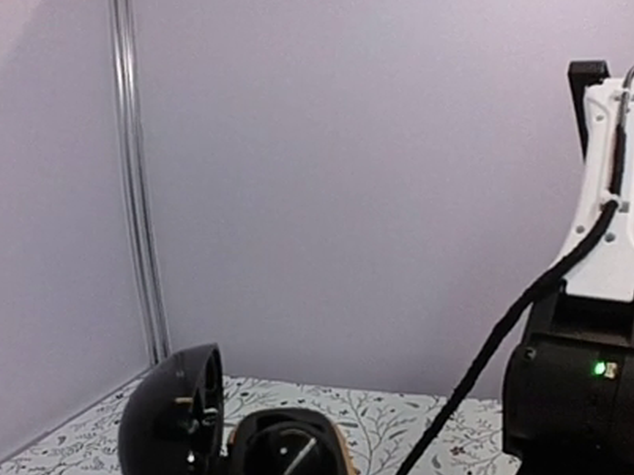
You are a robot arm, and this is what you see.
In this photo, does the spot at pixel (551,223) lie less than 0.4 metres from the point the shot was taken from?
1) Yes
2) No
2) No
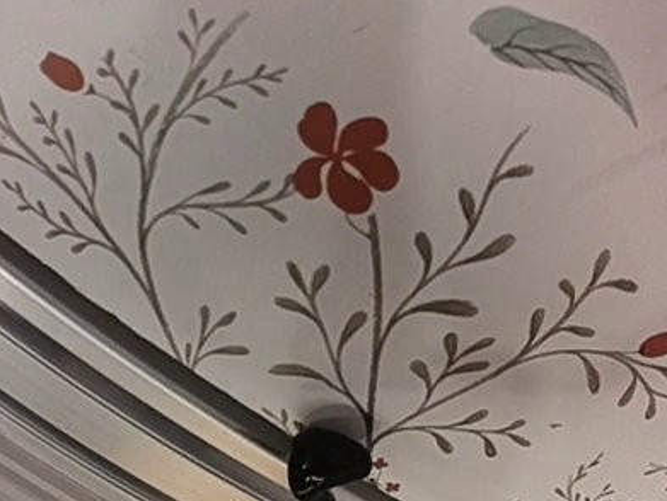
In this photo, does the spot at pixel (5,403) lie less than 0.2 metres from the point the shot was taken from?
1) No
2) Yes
2) Yes
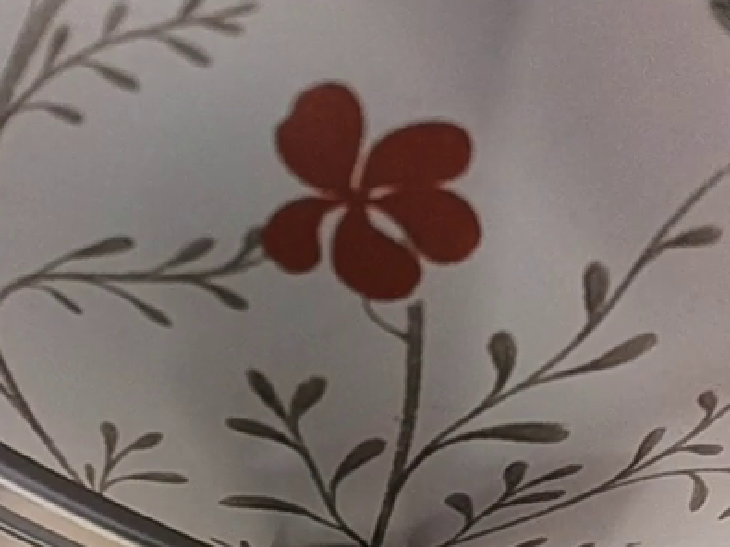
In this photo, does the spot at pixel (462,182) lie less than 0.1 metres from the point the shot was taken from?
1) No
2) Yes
2) Yes
